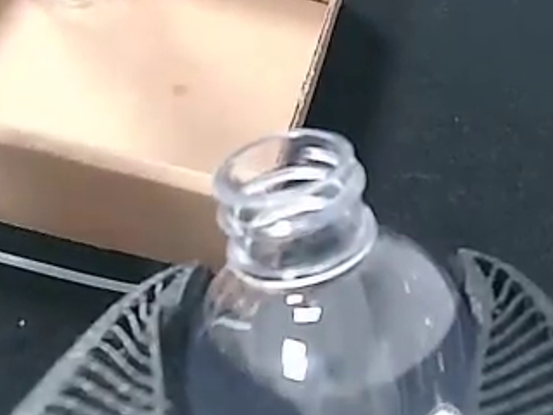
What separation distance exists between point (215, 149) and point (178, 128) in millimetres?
17

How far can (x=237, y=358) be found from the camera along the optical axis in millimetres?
109

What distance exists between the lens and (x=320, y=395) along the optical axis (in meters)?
0.106

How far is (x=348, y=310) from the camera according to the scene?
0.354ft

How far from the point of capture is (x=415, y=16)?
1.111 feet

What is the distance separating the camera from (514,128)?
309 millimetres

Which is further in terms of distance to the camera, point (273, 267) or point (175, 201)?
point (175, 201)

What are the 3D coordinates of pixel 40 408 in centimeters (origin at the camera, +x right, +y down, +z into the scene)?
(-2.7, 2.3, 9.7)

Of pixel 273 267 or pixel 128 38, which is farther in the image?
pixel 128 38

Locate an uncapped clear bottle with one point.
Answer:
(303,258)

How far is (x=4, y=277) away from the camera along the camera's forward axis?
10.63 inches

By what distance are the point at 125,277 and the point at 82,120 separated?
69 mm

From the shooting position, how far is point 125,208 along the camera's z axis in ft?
0.836

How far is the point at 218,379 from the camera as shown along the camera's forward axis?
11.0 centimetres

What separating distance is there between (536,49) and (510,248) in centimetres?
10.3

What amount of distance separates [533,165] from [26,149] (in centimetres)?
18.5

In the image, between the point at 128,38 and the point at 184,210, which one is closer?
the point at 184,210

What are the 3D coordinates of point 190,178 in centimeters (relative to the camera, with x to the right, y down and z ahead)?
(-2.6, -0.9, 24.0)
